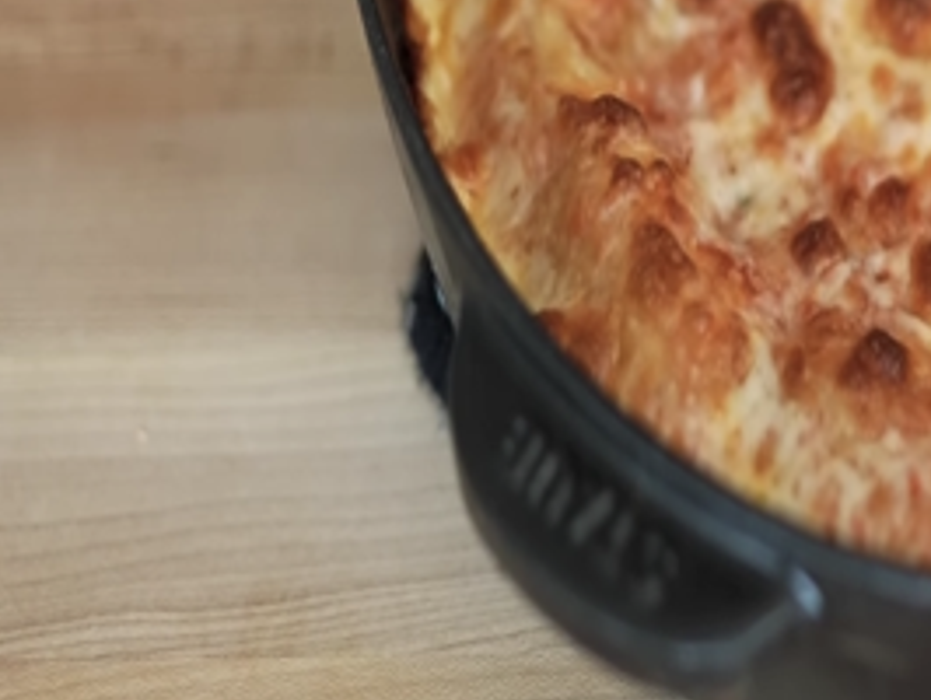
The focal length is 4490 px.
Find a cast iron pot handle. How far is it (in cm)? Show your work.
Position in the image: (603, 533)
Opposite edges: (449, 386), (747, 673)
Span in pixels = sqrt((747 - 449)^2 + (673 - 386)^2) = 414 px
True span ≈ 5.8 cm
Depth = focal length * true span / span in pixels = 4490 * 5.8 / 414 = 62.9 cm
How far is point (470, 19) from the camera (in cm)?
74.2
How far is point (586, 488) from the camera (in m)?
0.64
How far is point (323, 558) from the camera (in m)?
0.74
